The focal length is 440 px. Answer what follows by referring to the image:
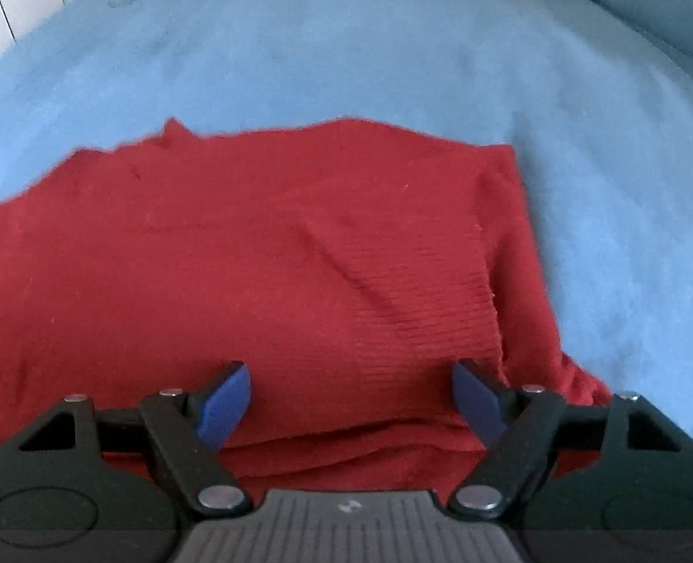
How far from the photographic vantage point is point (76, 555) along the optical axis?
0.139ft

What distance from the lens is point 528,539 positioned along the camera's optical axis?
0.161ft

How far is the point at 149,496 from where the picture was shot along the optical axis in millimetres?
57

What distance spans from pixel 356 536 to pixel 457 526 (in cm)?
1.4

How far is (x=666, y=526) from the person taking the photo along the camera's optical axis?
44 millimetres

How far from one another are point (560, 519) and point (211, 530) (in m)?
0.05

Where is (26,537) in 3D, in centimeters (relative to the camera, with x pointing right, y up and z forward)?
(-4.6, -3.7, 4.2)

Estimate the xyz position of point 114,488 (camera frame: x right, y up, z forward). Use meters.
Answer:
(-0.037, -0.033, 0.057)

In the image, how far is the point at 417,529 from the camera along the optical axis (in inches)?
2.11

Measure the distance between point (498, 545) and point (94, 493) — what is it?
6.1 cm

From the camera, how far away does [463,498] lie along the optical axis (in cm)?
5.9

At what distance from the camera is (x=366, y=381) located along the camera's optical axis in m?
0.14

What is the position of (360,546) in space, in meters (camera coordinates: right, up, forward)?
(0.002, -0.035, 0.051)

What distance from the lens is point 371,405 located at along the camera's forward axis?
14.3 centimetres

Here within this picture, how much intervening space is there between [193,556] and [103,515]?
1.6cm

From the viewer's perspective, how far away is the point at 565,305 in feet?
0.60
